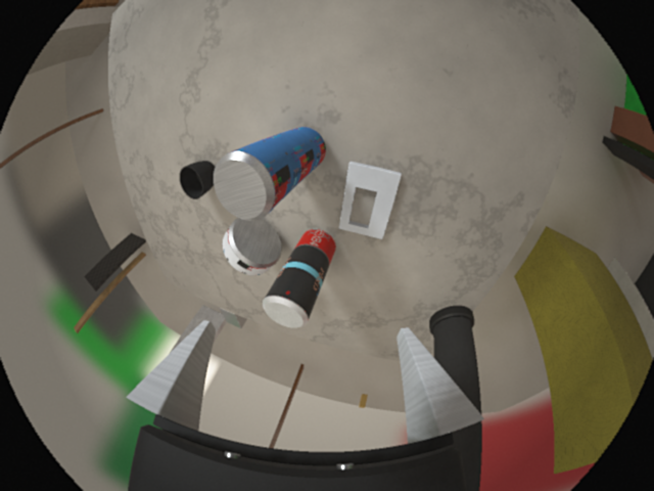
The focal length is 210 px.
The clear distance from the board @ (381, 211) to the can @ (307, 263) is 1.9 cm.
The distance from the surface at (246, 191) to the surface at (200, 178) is 17.8 cm.
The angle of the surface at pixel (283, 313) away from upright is 90°.
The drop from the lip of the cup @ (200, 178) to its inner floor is 3.4 cm.
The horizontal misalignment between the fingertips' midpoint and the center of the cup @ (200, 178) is 23.6 cm.
